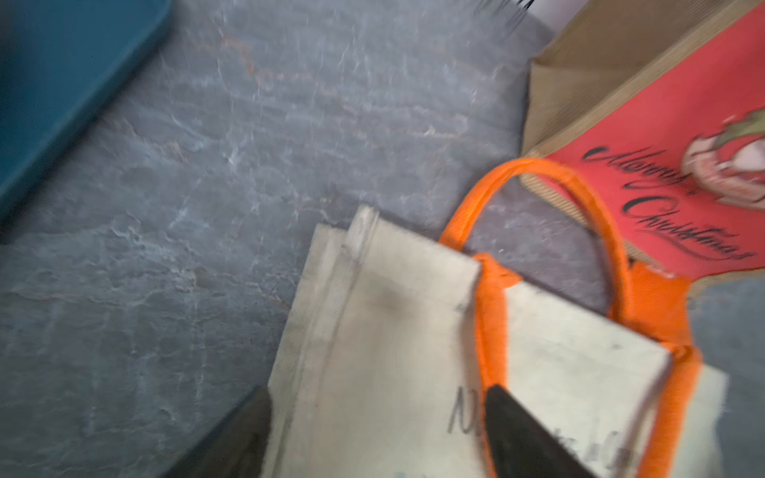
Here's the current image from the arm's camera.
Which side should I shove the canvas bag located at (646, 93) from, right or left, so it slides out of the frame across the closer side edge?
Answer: left
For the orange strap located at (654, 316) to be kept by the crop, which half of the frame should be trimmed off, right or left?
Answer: left
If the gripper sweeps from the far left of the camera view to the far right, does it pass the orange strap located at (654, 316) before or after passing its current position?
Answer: after
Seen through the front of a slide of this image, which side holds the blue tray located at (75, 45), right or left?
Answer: left
